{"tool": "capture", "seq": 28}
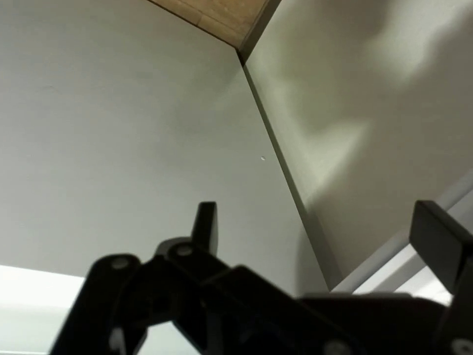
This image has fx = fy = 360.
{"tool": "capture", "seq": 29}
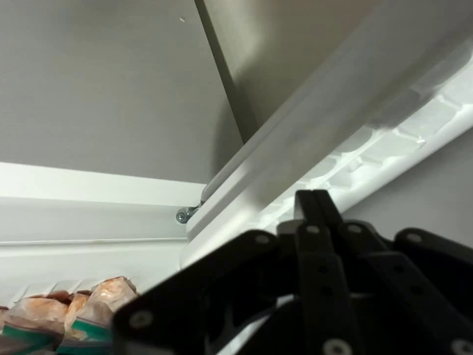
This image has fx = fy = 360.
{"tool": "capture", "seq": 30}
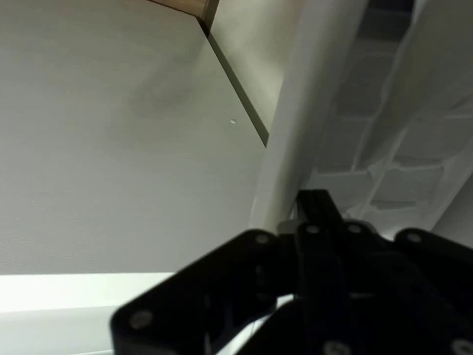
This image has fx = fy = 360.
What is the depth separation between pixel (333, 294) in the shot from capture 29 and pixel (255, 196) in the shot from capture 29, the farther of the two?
16.5 cm
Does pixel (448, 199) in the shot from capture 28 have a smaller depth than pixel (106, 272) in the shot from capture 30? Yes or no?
Yes
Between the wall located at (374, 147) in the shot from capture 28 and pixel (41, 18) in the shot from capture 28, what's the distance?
72.7 cm
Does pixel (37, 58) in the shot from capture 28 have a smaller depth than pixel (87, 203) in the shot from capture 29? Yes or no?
No
